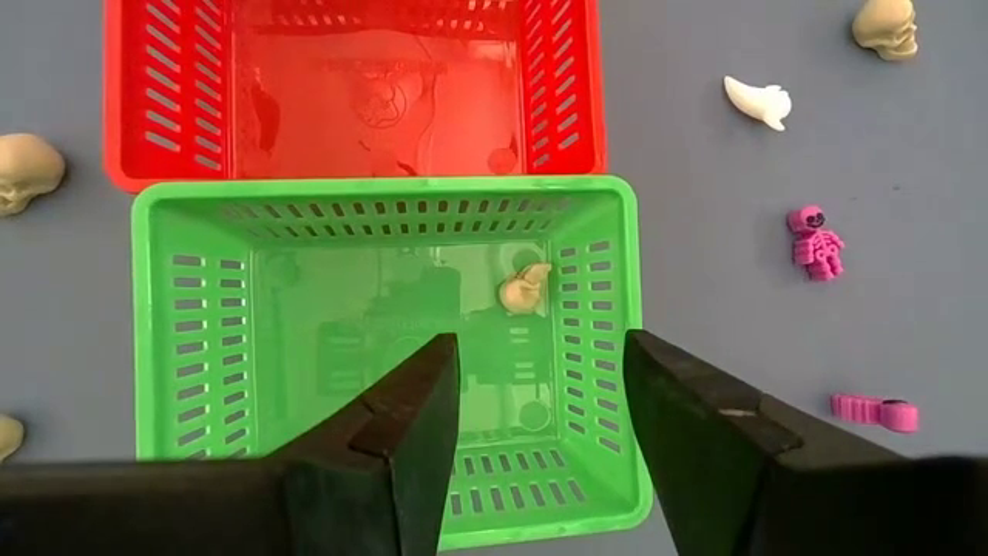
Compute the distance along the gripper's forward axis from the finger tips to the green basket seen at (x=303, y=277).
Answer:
about 0.094 metres
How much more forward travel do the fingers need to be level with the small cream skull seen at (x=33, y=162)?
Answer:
about 0.087 metres
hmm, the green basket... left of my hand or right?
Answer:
left
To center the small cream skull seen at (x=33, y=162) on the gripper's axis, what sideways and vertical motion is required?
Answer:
left by 0.176 metres / up by 0.032 metres
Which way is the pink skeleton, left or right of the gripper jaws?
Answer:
right
